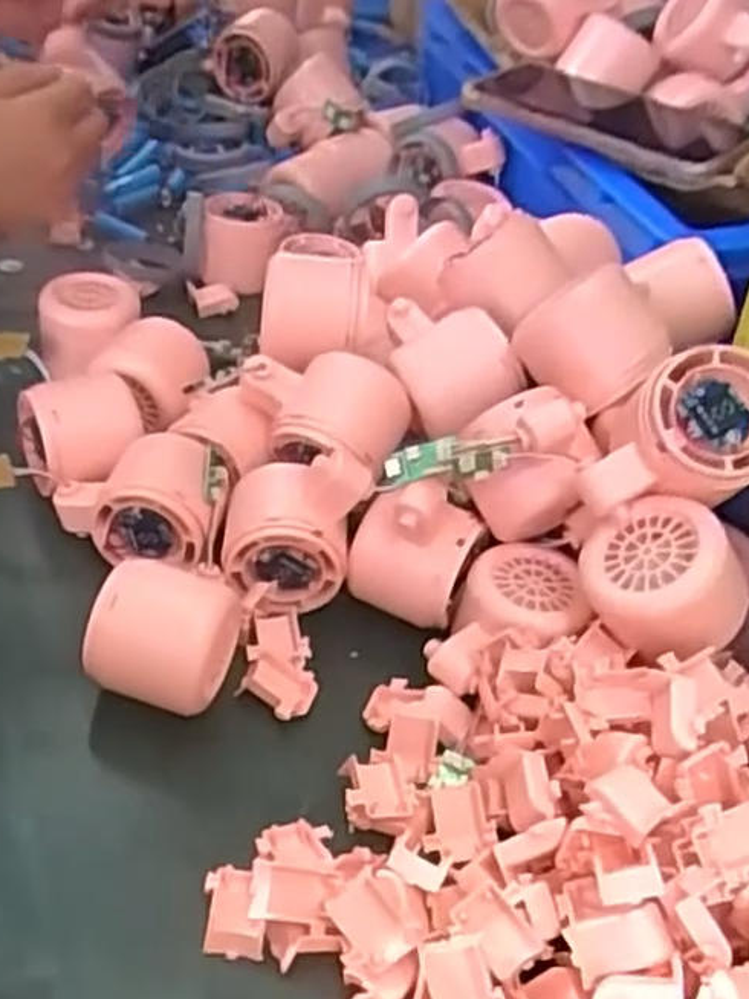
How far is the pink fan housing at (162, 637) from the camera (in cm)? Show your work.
Opposite edges: (91, 609), (232, 659)
Real size ≈ 6.5 cm
Size in pixels = √((232 - 91)² + (659 - 609)²) = 150 px
Focal length ≈ 1030 px
Distance from the camera = focal length · real size / size in pixels = 1030 · 6.5 / 150 = 44.6 cm
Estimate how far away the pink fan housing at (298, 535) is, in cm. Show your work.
Opposite edges: (285, 461), (285, 612)
Real size ≈ 7.2 cm
Size in pixels = 612 - 461 = 151 px
Distance from the camera = focal length · real size / size in pixels = 1030 · 7.2 / 151 = 49.1 cm
